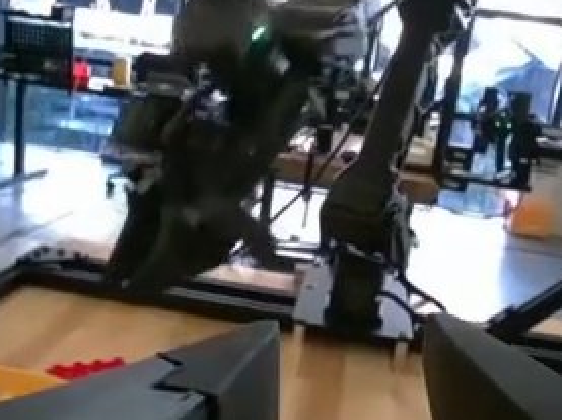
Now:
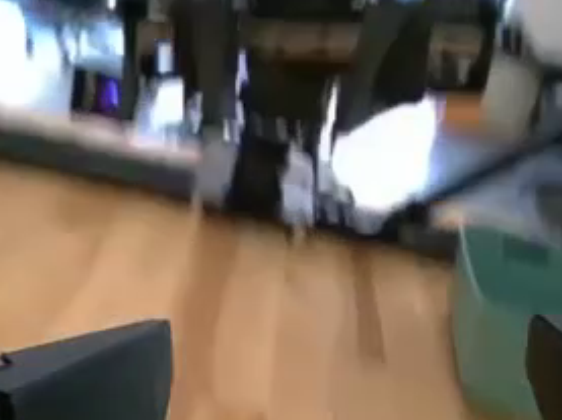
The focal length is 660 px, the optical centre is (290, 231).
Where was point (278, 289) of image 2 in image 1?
[390, 408]
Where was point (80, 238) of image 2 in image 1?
hidden
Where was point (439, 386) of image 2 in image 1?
out of view
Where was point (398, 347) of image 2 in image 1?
out of view
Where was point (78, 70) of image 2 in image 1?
hidden
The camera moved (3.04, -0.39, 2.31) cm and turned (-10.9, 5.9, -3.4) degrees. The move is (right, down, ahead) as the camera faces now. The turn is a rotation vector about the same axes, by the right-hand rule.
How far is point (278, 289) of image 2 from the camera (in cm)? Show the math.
In image 1: (390, 408)
Lens distortion: small
With the camera's turn undone = (390, 408) rotated by (10.9, -5.9, 3.4) degrees = (313, 281)
Parallax in x = 313 - 278 = 35 px
Pixels from centre = 313 - 290 = 23 px
Depth = (focal length * move right - pixels from centre * move ahead) / parallax = (660 * 3.04 - 23 * 2.31) / 35 = (2006.4 - 53.13) / 35 = 1953.27 / 35 = 55.8 cm
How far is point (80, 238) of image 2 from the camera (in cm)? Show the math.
In image 1: hidden, so can't triangulate
Depth: about 57.1 cm
